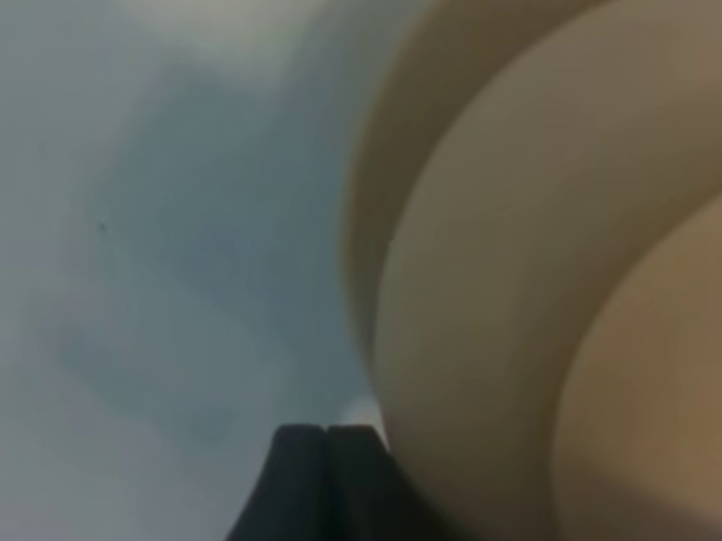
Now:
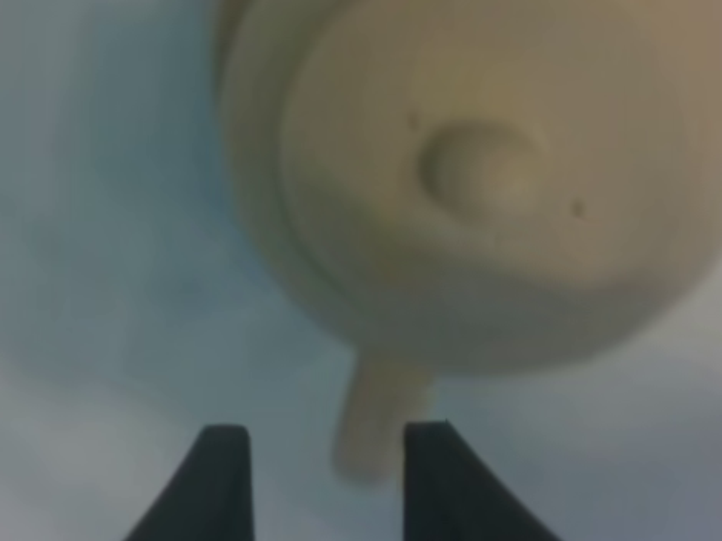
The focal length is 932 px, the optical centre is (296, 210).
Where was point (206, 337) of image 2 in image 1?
[181, 504]
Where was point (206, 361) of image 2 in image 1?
[170, 535]
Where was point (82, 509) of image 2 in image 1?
out of view
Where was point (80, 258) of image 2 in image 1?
[40, 359]
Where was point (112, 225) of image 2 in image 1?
[100, 327]
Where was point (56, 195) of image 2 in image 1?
[33, 269]
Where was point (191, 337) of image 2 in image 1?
[160, 499]
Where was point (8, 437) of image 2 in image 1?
out of view
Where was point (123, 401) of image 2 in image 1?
out of view
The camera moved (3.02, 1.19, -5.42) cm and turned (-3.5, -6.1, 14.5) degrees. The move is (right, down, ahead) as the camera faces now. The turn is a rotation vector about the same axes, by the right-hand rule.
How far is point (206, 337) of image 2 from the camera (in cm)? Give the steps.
Same point in image 1: (181, 504)
Lens distortion: small
Corrected for the turn = (181, 504) rotated by (3.5, 6.1, -14.5) degrees = (349, 449)
Disparity in x = 349 - 206 = 143 px
Pixels from centre = 349 - 296 = 53 px
Depth = (focal length * move right - pixels from centre * move ahead) / disparity = (932 * 3.02 - 53 * (-5.42)) / 143 = (2814.64 - (-287.26)) / 143 = 3101.9 / 143 = 21.7 cm
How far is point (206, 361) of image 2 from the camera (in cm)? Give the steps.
Same point in image 1: (170, 535)
Lens distortion: small
Corrected for the turn = (170, 535) rotated by (3.5, 6.1, -14.5) degrees = (346, 480)
Disparity in x = 346 - 206 = 140 px
Pixels from centre = 346 - 296 = 50 px
Depth = (focal length * move right - pixels from centre * move ahead) / disparity = (932 * 3.02 - 50 * (-5.42)) / 140 = (2814.64 - (-271)) / 140 = 3085.64 / 140 = 22.0 cm
